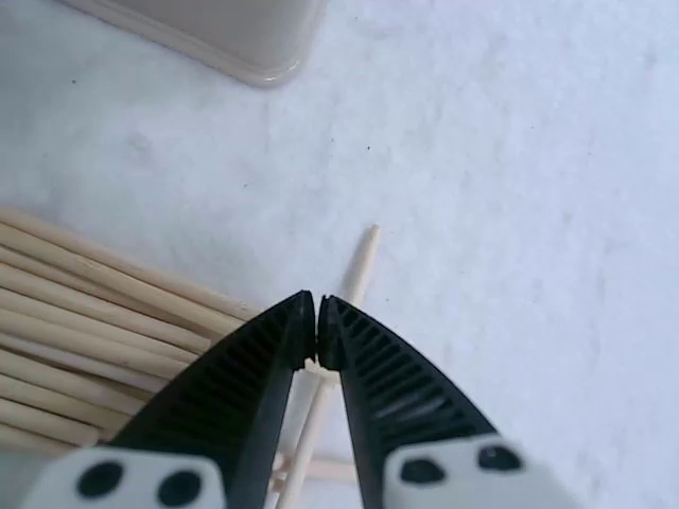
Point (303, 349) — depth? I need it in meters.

0.128

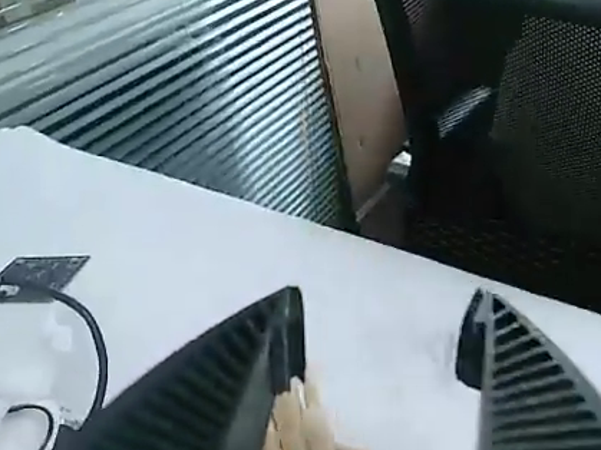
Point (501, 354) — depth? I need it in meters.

0.103

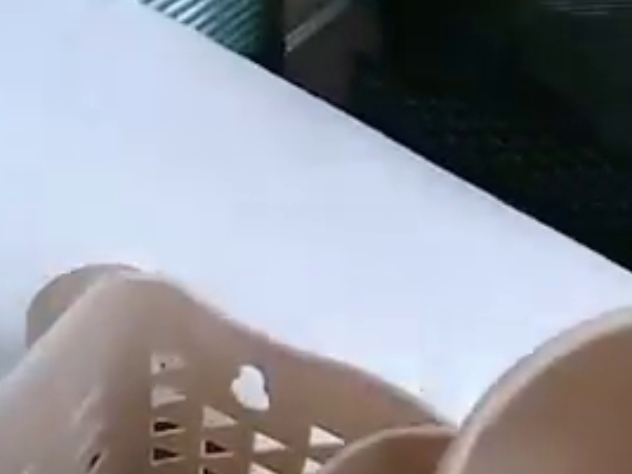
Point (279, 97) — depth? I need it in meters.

0.523

